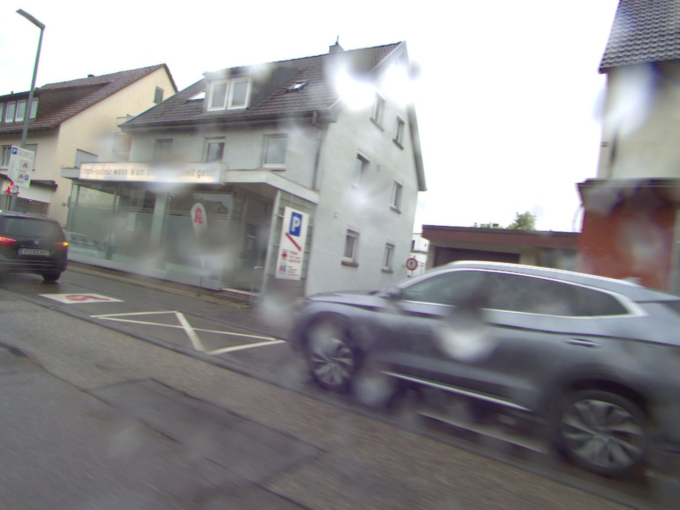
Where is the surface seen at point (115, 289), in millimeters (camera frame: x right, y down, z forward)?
(-5965, 877, 11166)

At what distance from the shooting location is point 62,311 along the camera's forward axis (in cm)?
767

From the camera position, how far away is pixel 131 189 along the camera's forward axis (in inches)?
628

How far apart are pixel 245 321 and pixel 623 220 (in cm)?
734

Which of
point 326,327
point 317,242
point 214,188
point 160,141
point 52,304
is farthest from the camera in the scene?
point 160,141

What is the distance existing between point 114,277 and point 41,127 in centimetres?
1208

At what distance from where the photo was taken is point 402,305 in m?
4.54

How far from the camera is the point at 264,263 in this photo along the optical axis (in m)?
14.1

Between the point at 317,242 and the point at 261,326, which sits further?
the point at 317,242

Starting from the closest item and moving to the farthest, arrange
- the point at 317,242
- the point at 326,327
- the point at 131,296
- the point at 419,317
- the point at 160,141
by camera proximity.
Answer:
the point at 419,317
the point at 326,327
the point at 131,296
the point at 317,242
the point at 160,141

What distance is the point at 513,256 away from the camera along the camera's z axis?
39.3ft

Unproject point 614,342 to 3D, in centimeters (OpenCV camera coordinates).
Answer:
(233, 71, 353)

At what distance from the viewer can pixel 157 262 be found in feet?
44.5

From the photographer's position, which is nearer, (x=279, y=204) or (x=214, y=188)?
(x=279, y=204)

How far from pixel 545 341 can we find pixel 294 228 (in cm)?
931

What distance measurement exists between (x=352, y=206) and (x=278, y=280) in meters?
4.66

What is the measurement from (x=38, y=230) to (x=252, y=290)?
5416 mm

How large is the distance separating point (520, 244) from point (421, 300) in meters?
7.73

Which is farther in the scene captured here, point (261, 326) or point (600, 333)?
point (261, 326)

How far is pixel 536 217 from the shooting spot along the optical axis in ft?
56.0

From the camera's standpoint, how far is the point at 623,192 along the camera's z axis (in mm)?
7267

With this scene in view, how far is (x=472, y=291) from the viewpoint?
429 cm

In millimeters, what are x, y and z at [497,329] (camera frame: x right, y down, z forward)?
(1506, 689, 3998)
